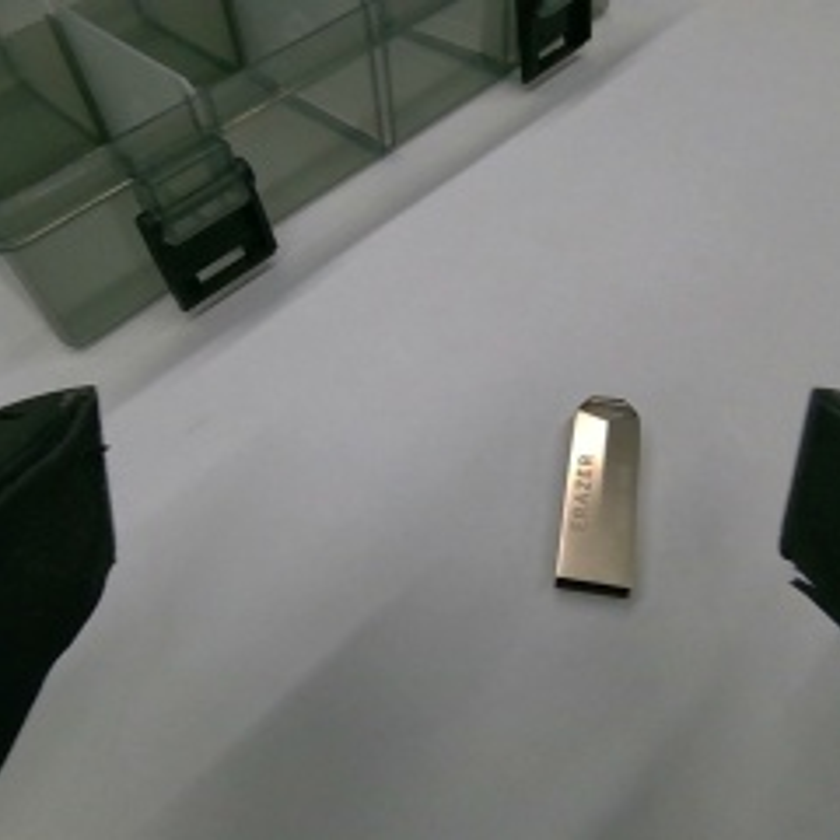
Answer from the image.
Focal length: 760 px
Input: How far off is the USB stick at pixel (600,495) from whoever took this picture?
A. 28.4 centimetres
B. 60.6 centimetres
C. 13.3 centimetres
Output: C.
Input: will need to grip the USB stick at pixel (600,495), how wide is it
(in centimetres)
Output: 1.2 centimetres.
